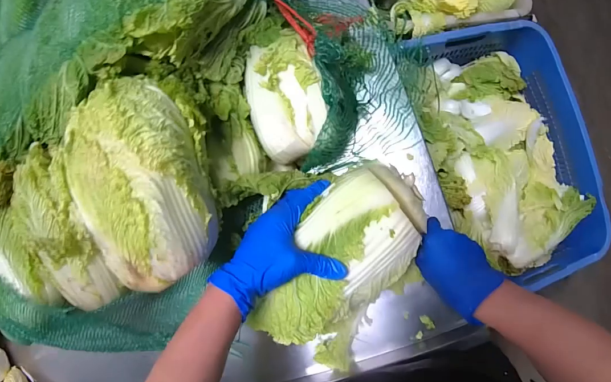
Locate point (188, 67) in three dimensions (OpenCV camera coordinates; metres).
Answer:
(-0.141, -0.145, 0.381)

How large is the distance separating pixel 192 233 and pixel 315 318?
15.8cm

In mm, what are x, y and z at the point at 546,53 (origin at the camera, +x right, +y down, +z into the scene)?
(566, -363, 668)

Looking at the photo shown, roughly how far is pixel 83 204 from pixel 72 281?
0.333ft

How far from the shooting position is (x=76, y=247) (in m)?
0.33

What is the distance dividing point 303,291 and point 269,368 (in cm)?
21.4

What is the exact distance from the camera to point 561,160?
741 millimetres

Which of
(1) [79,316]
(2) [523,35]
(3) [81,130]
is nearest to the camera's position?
(3) [81,130]

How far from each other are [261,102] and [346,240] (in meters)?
0.19

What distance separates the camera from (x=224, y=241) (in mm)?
455

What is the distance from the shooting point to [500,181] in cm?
72.9

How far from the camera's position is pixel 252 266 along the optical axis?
0.33 m

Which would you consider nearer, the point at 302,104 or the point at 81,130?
the point at 81,130

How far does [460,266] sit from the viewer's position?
0.35 m

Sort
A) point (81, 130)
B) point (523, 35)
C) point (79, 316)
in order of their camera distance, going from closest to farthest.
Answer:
1. point (81, 130)
2. point (79, 316)
3. point (523, 35)

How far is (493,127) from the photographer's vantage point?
76.3cm

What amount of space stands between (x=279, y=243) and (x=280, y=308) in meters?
0.08

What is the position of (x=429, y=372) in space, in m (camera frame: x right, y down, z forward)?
(0.138, 0.210, 0.350)

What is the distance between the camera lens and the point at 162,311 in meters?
0.43

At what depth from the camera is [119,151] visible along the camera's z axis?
0.29 metres

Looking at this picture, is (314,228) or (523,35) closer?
(314,228)

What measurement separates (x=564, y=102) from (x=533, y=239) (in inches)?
13.98
